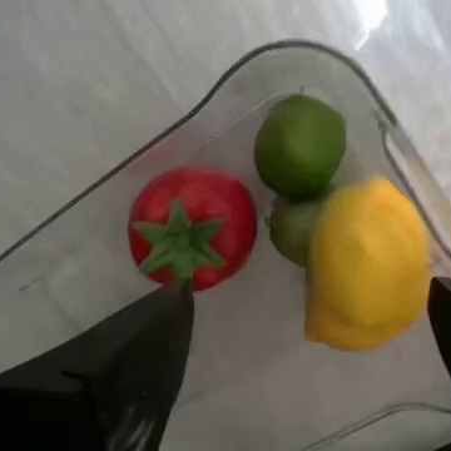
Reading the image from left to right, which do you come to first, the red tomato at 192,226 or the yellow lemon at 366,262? The red tomato.
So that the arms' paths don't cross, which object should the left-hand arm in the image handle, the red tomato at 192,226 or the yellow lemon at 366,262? The red tomato.
